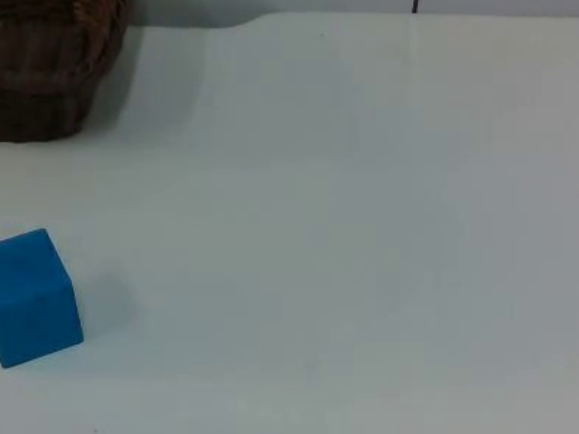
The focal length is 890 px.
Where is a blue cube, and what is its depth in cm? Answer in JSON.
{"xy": [21, 282], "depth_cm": 47.8}
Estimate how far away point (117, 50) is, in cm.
59.5
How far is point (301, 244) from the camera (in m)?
0.56
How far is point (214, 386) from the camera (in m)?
0.49
